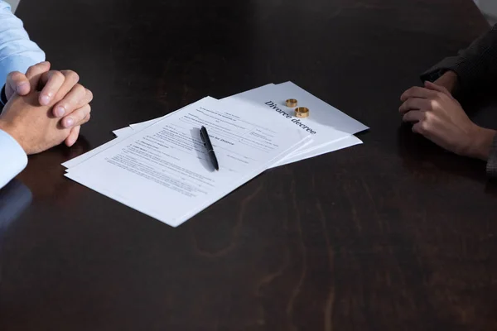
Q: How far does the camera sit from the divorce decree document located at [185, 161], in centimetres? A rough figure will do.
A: 148 cm.
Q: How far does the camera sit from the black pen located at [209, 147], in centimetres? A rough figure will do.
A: 150 cm.
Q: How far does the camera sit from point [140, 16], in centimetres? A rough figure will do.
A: 204 cm.
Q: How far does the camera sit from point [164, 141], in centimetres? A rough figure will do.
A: 154 cm.
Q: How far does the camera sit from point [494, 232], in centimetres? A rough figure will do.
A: 135 cm.
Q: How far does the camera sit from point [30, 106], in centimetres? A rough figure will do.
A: 155 cm.
